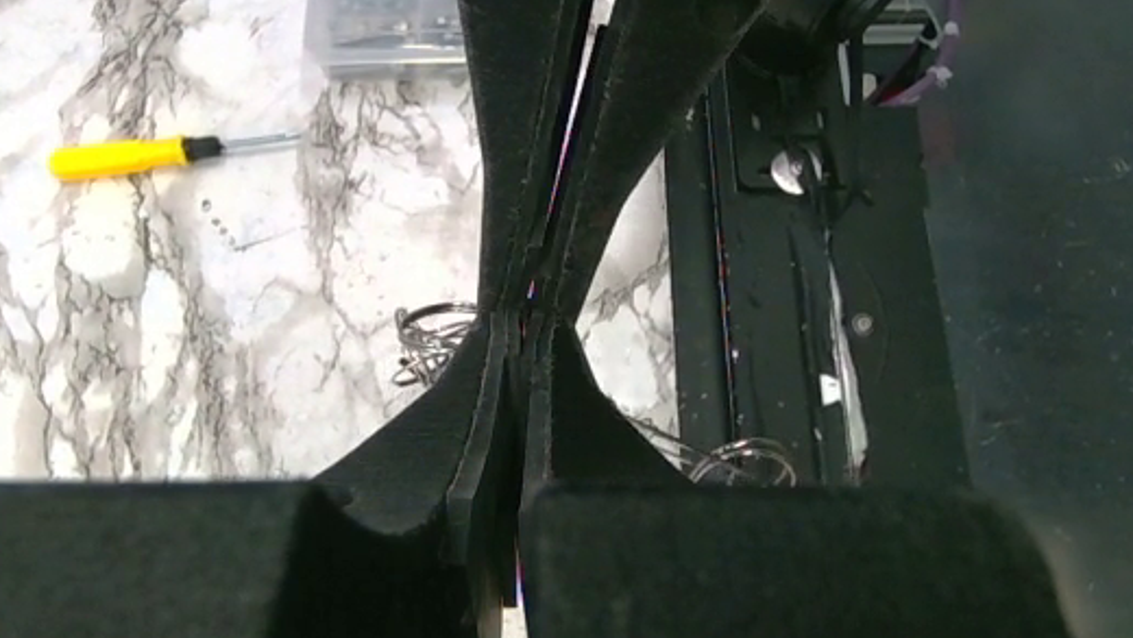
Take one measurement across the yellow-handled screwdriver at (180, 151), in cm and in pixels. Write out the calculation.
Actual size ~ 14.4 cm
Opposite edges: (50, 166), (300, 139)
Size in pixels = sqrt((300 - 50)**2 + (166 - 139)**2) = 251 px
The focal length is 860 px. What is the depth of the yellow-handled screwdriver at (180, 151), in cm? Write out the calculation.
Depth = focal length * actual size / size in pixels = 860 * 14.4 / 251 = 49.3 cm
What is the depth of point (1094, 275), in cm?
49.3
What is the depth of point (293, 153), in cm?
51.4
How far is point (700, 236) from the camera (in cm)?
50.3
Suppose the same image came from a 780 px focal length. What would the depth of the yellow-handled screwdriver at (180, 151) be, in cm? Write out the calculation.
Depth = focal length * actual size / size in pixels = 780 * 14.4 / 251 = 44.7 cm
